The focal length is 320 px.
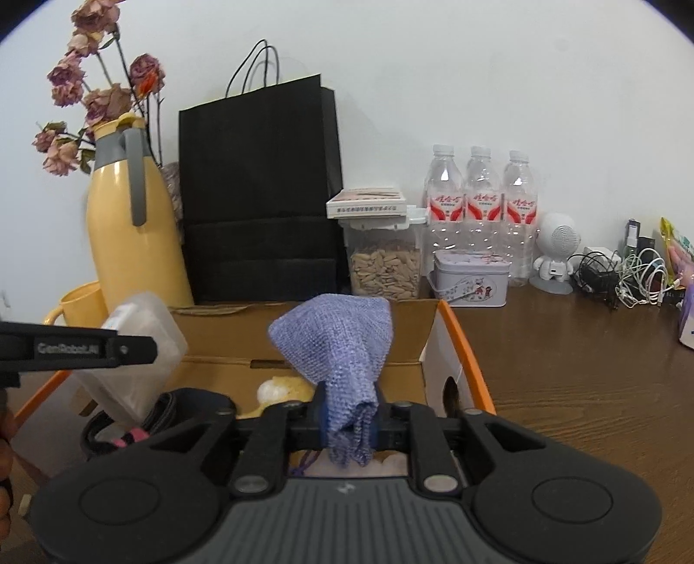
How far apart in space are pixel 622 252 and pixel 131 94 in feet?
3.034

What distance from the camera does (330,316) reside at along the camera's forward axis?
160 millimetres

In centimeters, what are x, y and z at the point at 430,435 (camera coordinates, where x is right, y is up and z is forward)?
(2.1, -3.2, 7.7)

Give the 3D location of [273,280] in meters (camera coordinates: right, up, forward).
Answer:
(-0.115, 0.048, 0.480)

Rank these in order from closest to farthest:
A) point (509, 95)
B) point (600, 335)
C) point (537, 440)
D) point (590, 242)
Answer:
point (537, 440)
point (600, 335)
point (509, 95)
point (590, 242)

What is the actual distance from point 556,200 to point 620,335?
0.879 feet

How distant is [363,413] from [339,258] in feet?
1.216

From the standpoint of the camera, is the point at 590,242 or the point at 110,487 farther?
the point at 590,242

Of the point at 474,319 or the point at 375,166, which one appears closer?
the point at 474,319

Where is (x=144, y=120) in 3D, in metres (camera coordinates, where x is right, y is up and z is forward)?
(-0.281, 0.266, 0.319)

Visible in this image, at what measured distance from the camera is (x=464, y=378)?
7.70 inches

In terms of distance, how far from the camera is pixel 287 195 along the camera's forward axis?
0.426 metres

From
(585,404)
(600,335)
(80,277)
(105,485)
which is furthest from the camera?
(80,277)

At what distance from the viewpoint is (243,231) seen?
46.0cm

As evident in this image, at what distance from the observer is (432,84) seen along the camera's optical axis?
41.7cm

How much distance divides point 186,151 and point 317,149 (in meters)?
0.223

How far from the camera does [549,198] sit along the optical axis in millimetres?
465

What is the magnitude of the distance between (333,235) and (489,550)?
0.433m

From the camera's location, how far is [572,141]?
0.408 meters

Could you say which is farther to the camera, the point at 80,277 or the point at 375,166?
the point at 80,277

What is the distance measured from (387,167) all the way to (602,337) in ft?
1.374

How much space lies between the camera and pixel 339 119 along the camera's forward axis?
467mm

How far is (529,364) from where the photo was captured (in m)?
0.302
